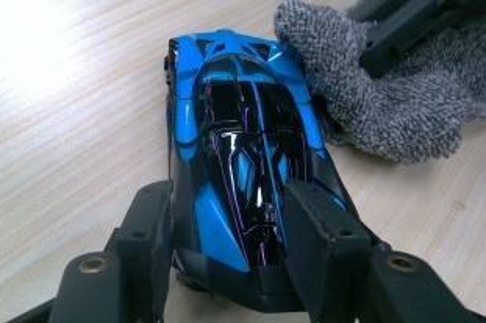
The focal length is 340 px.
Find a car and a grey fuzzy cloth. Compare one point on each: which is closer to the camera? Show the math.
Car: at (244, 136), depth ≈ 10.7 cm
Grey fuzzy cloth: at (400, 113), depth ≈ 15.1 cm
Depths: 10.7 < 15.1
Closer: car
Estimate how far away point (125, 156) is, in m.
0.155
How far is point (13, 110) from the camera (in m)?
0.163
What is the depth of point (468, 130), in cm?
18.7
